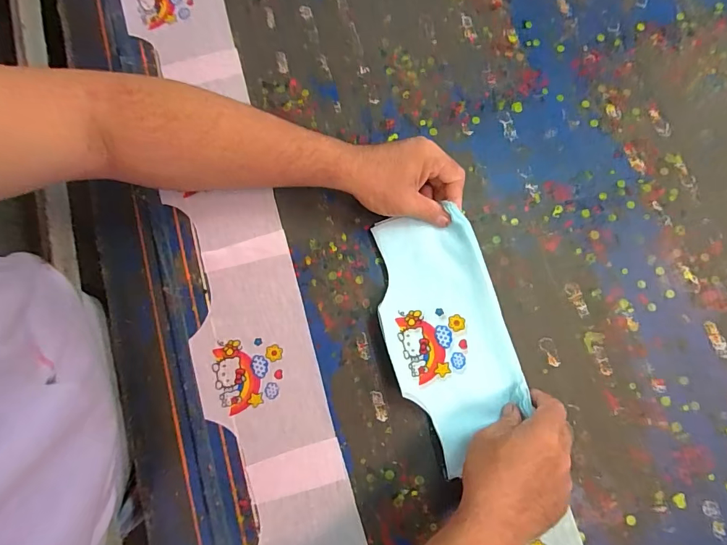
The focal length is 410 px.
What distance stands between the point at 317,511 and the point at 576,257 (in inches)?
16.16

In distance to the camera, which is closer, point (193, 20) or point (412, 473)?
point (412, 473)

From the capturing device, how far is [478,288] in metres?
0.467

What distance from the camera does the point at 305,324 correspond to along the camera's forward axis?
0.475 m

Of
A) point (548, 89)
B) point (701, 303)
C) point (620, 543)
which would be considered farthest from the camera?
point (548, 89)

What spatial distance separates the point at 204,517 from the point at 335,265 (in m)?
0.307

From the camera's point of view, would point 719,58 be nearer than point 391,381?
No

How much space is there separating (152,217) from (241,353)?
0.199 meters

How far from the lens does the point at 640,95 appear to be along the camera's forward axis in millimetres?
525

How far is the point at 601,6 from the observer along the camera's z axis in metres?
0.551

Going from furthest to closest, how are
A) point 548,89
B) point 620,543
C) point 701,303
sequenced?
1. point 548,89
2. point 701,303
3. point 620,543

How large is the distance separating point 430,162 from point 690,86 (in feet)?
1.248

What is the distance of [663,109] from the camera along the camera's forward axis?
1.709 feet

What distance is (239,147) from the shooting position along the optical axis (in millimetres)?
392

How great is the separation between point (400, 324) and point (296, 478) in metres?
0.200

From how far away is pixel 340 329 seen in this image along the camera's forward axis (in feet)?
1.551

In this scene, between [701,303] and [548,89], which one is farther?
[548,89]

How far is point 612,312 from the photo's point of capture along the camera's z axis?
0.474 meters

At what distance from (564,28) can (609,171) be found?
210 millimetres

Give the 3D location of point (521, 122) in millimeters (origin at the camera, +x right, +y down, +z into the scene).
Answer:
(202, -192, 524)

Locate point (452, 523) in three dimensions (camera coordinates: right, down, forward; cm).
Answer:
(7.5, 21.0, 34.5)

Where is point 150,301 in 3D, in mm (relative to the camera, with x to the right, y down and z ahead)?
(-252, 35, 486)

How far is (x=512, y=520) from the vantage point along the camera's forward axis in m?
0.333
